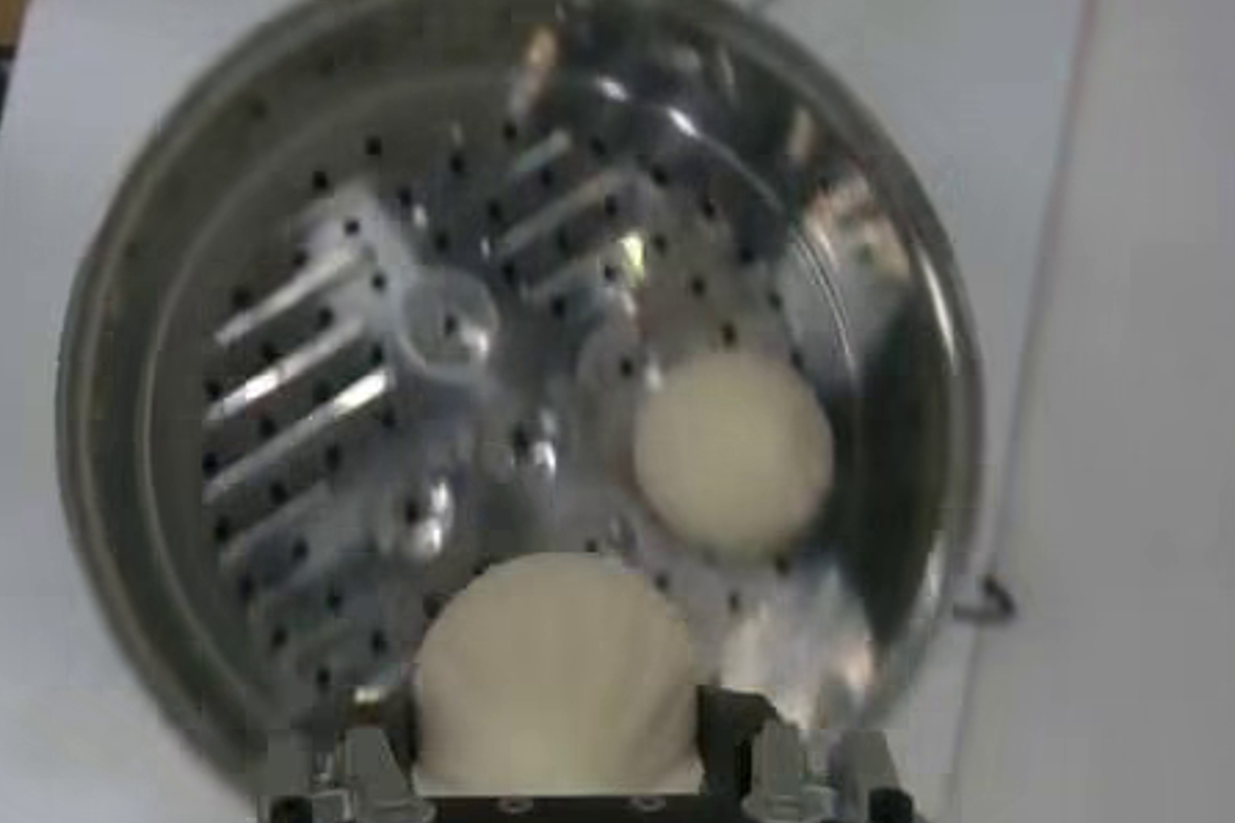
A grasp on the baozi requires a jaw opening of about 7.1cm.
